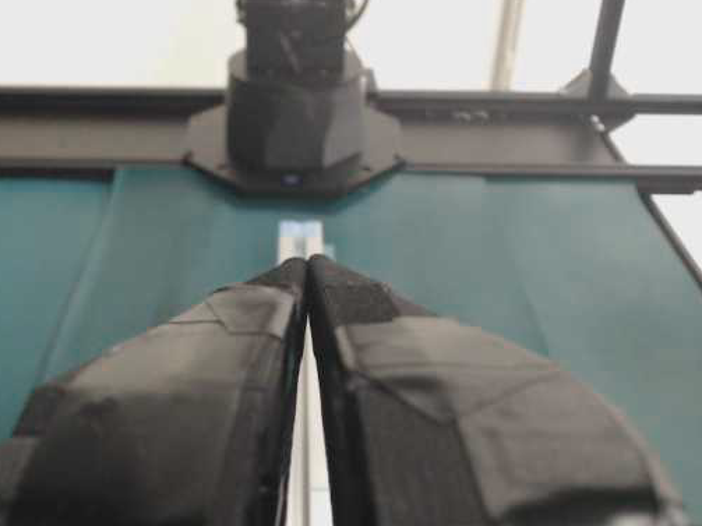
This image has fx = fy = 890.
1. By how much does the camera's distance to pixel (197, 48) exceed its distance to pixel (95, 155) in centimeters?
About 73.2 centimetres.
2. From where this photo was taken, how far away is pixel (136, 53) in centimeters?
Maybe 146.7 centimetres.
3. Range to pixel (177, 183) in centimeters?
Approximately 68.2 centimetres.
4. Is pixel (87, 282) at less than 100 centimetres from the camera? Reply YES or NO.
YES
